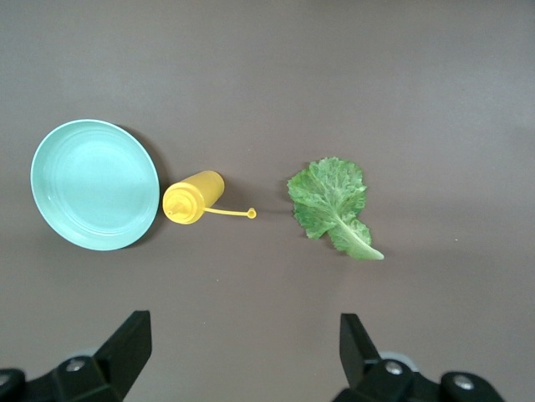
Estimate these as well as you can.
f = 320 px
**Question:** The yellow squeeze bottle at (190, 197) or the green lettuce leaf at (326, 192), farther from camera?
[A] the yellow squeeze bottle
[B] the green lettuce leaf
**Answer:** B

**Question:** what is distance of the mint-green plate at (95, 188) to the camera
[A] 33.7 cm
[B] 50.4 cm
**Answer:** B

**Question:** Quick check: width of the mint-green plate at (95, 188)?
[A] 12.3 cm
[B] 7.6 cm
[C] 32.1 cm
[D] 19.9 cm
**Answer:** D

